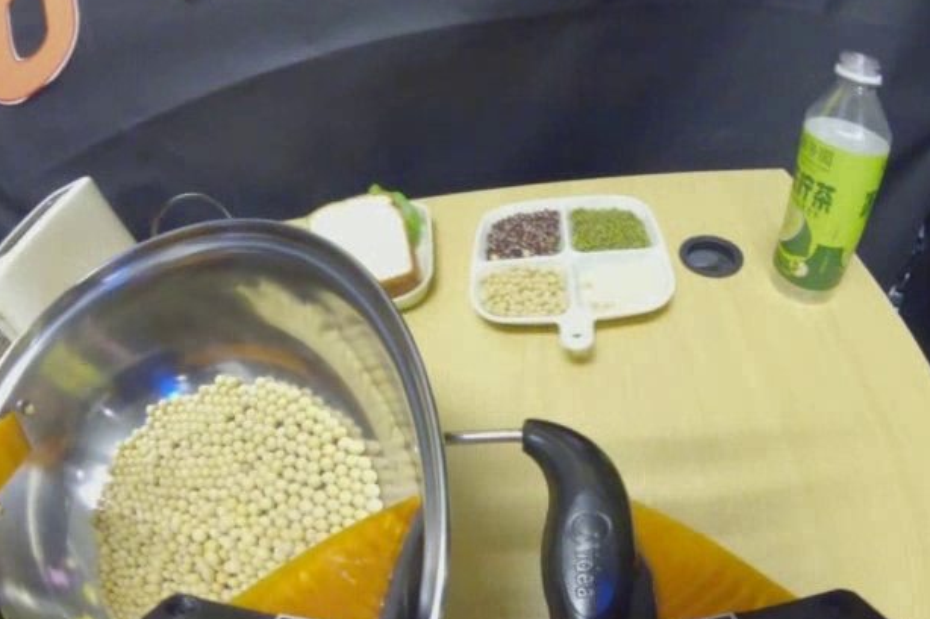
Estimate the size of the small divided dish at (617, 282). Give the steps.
Physical span ~ 16.6 cm
Edges: (468, 285), (671, 266)
Apparent span = sqrt((671 - 468)**2 + (285 - 266)**2) = 204 px
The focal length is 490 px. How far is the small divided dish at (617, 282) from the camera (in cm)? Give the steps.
Depth = focal length * physical span / apparent span = 490 * 16.6 / 204 = 39.9 cm
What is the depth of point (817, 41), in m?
0.440
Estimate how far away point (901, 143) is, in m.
0.506
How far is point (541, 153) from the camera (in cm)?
60.1
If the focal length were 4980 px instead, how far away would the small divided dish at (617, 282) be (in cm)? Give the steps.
Depth = focal length * physical span / apparent span = 4980 * 16.6 / 204 = 405.2 cm
